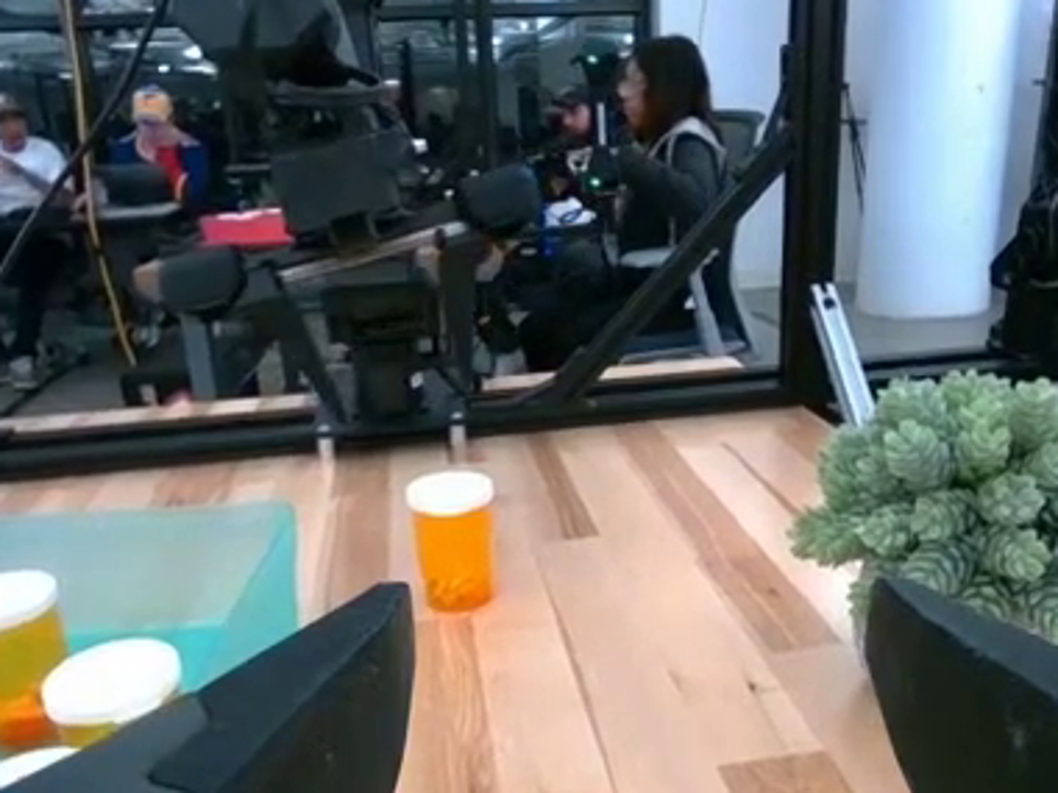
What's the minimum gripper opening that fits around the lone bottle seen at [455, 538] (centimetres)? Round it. 4 cm
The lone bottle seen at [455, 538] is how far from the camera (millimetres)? 474 mm
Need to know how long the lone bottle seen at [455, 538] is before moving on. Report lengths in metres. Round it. 0.08 m
